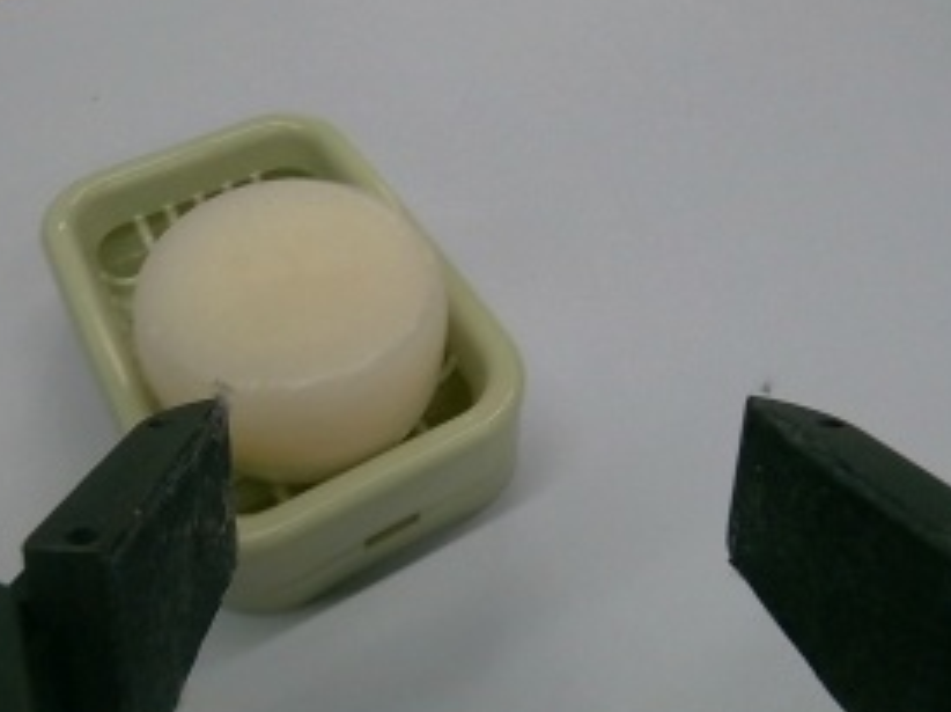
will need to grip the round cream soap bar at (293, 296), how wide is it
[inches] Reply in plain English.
The true width of the round cream soap bar at (293, 296) is 2.5 inches.

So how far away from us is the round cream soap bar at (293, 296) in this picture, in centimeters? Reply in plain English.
The range from the camera to the round cream soap bar at (293, 296) is 15.4 centimeters.

